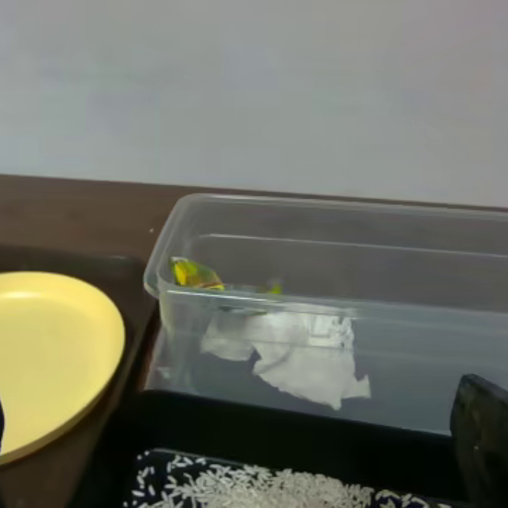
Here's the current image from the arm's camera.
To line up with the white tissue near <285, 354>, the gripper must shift right.
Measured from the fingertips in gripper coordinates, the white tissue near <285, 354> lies 4.0 cm right, 9.8 cm down and 15.1 cm forward.
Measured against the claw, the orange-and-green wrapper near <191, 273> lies left.
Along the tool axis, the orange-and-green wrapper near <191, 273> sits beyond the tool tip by 17.7 cm.
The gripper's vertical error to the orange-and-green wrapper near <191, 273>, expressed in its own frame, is 5.6 cm down.
